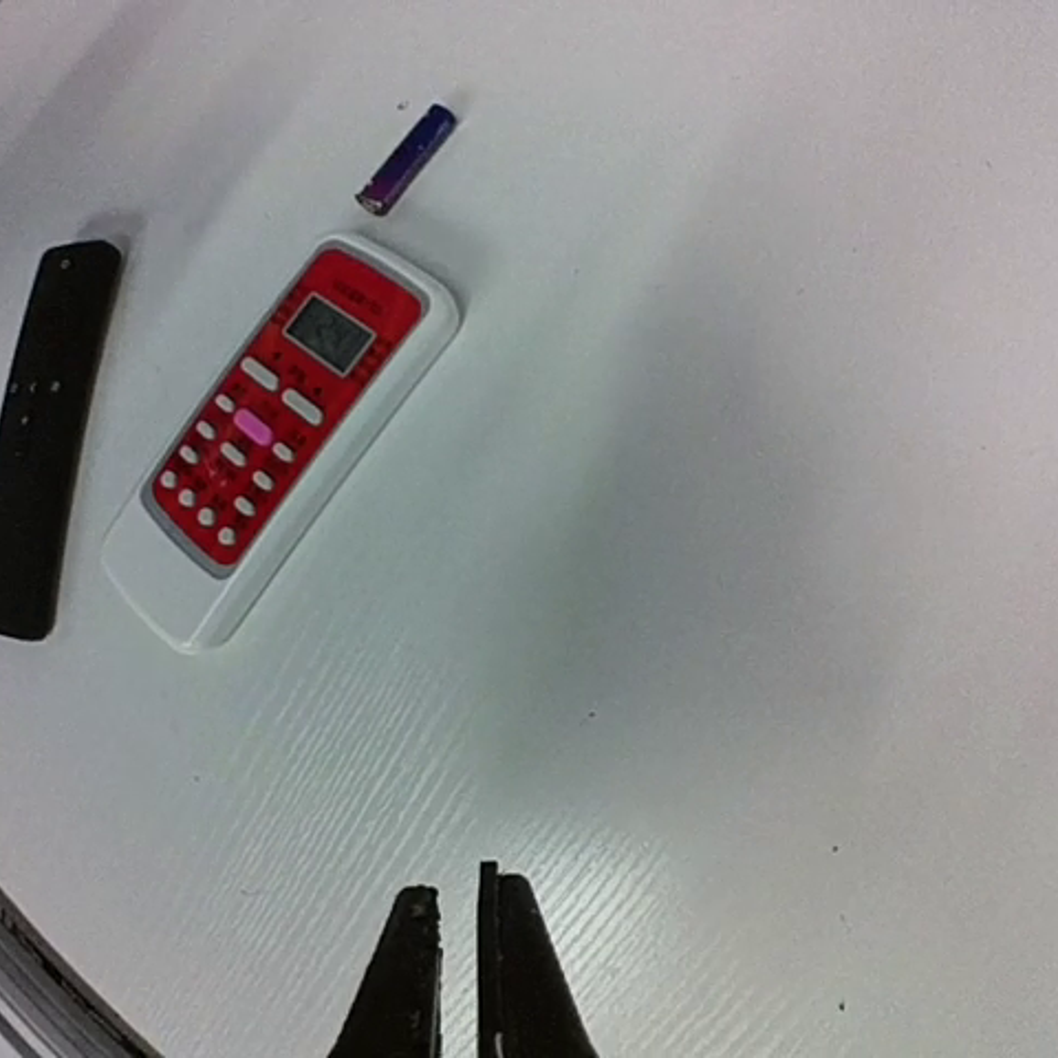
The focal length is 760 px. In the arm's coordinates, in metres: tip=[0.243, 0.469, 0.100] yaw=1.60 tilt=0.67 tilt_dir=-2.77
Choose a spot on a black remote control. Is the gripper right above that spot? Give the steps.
Black remote control: at (29, 483)
Where the gripper would land: (556, 784)
Offset right in the picture ≈ -0.180 m
Offset up in the picture ≈ 0.094 m
Picture right, in the arm's axes = (cos(yaw), sin(yaw)) = (cos(1.60), sin(1.60)) = (-0.029, 1.000)
Picture up, in the arm's axes = (-sin(yaw), cos(yaw)) = (-1.000, -0.029)
Move = offset right * picture right + offset up * picture up = -0.180 * (-0.029, 1.000) + 0.094 * (-1.000, -0.029) = (-0.089, -0.183) m
Goal = tip + move = (0.243, 0.469) + (-0.089, -0.183) = (0.154, 0.286) m
Length of the move = sqrt((-0.089)^2 + (-0.183)^2) = 0.203 m
Lined up (within 0.02 m)? 0.203 >= 0.02, so no
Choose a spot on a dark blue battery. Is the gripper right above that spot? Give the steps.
Dark blue battery: at (433, 131)
Where the gripper would land: (556, 784)
Offset right in the picture ≈ -0.029 m
Offset up in the picture ≈ 0.202 m
Picture right, in the arm's axes = (cos(yaw), sin(yaw)) = (cos(1.60), sin(1.60)) = (-0.029, 1.000)
Picture up, in the arm's axes = (-sin(yaw), cos(yaw)) = (-1.000, -0.029)
Move = offset right * picture right + offset up * picture up = -0.029 * (-0.029, 1.000) + 0.202 * (-1.000, -0.029) = (-0.201, -0.035) m
Goal = tip + move = (0.243, 0.469) + (-0.201, -0.035) = (0.042, 0.434) m
Length of the move = sqrt((-0.201)^2 + (-0.035)^2) = 0.204 m
Lined up (within 0.02 m)? 0.204 >= 0.02, so no
